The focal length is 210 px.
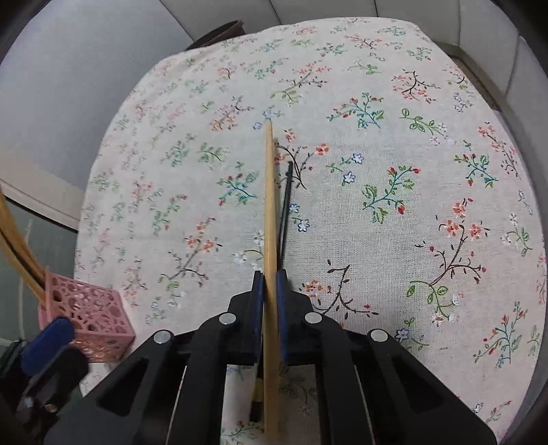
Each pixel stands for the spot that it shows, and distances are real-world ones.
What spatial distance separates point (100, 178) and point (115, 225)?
0.442 ft

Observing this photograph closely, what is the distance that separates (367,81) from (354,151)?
95mm

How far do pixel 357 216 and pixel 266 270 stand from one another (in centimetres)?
6.7

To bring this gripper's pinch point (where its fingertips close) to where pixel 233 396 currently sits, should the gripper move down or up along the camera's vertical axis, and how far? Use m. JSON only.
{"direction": "down", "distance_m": 0.088}

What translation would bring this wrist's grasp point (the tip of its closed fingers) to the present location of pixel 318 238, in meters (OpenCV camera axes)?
(0.030, -0.029, 0.005)

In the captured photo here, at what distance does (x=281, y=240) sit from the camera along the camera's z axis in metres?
0.143

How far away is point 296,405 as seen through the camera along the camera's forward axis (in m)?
0.100

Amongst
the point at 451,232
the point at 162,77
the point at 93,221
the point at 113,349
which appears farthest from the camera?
the point at 162,77

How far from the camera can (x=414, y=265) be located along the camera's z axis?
104 mm

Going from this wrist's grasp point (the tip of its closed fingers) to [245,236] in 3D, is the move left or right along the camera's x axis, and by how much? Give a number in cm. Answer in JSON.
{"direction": "left", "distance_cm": 1.9}

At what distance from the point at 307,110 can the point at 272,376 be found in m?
0.208

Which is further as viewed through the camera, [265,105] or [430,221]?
[265,105]

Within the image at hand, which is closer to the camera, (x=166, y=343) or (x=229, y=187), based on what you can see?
(x=166, y=343)

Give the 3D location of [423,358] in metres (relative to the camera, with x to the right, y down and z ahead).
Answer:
(0.091, 0.078, 0.081)

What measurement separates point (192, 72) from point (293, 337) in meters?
0.437

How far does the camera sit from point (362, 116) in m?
0.148

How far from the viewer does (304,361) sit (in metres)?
0.065

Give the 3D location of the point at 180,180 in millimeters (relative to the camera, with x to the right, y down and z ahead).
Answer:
(-94, -49, 205)

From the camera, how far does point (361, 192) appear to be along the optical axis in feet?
0.432

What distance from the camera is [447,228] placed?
100mm

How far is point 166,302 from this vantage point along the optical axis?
6.52 inches

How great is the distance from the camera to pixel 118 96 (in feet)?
1.389

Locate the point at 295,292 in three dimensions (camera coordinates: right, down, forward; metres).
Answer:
(0.012, 0.032, 0.099)

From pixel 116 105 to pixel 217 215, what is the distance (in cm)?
60.6

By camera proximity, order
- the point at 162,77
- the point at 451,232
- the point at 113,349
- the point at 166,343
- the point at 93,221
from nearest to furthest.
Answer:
1. the point at 166,343
2. the point at 451,232
3. the point at 113,349
4. the point at 93,221
5. the point at 162,77

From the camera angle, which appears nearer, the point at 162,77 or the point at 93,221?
the point at 93,221

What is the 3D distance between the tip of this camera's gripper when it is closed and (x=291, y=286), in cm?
1.3
